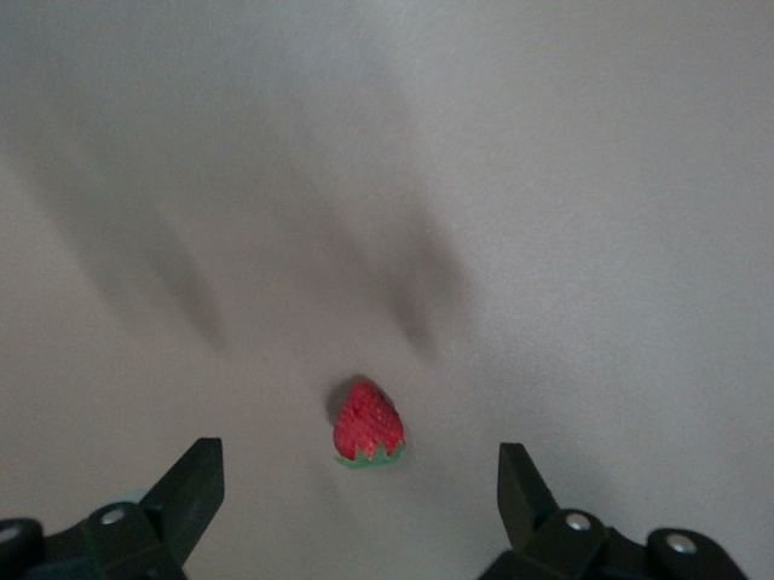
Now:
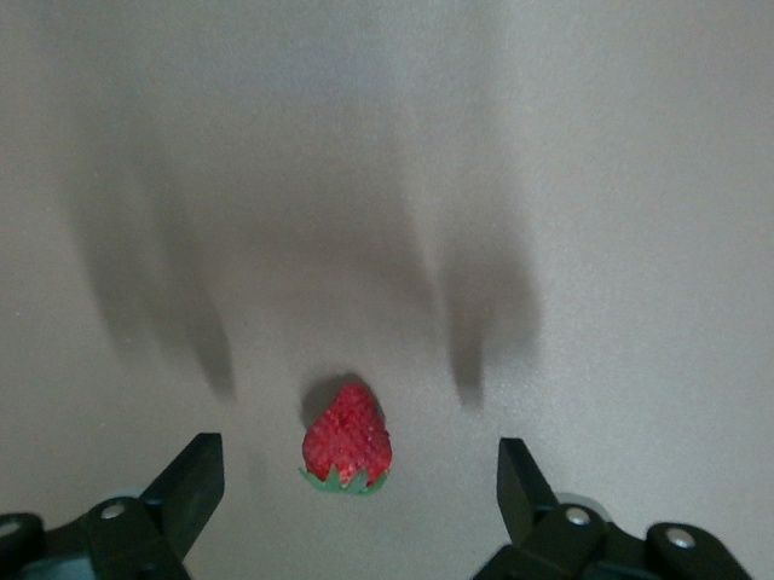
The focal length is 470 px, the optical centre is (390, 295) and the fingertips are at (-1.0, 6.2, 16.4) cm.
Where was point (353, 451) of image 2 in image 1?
[369, 431]
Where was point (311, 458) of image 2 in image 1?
[340, 446]
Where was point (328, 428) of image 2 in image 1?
[346, 419]
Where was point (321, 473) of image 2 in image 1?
[350, 454]
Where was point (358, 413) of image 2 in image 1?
[367, 402]
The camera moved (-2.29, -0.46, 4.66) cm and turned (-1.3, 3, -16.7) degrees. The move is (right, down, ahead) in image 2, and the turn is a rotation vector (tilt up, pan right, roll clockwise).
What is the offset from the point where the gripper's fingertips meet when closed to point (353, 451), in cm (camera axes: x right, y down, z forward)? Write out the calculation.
Match in image 1: (369, 431)
Lens distortion: small
Corrected for the turn = (369, 431) rotated by (1.3, -3, 16.7) degrees = (308, 405)
Disparity in y = 405 - 451 = -46 px
Pixels from centre = 405 - 295 = 110 px
Depth = (focal length · move down - pixels from centre · move ahead) / disparity = (470 · (-0.46) - 110 · 4.66) / (-46) = (-216.2 - 512.6) / (-46) = -728.8 / (-46) = 15.8 cm
Right of the camera = (x - centre x) · depth / focal length = (353 - 390) · 15.8 / 470 = -1.2 cm
Down from the camera = (y - centre y) · depth / focal length = (451 - 295) · 15.8 / 470 = 5.2 cm
From the fingertips = (right, down, depth) - fingertips = (-1.2, 5.2, 15.8) - (-1.0, 6.2, 16.4) = (-0.2, -1.0, -0.6) cm
Would the fingertips close on that exact spot? yes
